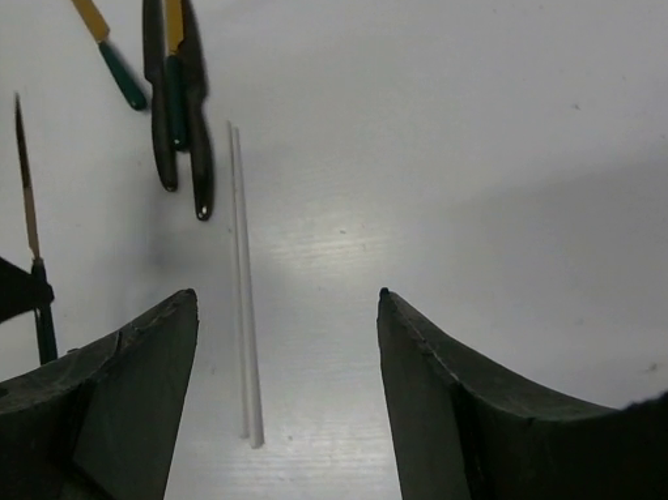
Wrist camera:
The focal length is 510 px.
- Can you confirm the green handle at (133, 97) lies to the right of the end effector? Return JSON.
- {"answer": false}
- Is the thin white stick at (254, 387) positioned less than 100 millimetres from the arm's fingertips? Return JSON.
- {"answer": false}
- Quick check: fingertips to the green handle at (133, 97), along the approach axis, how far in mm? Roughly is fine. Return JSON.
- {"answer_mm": 277}
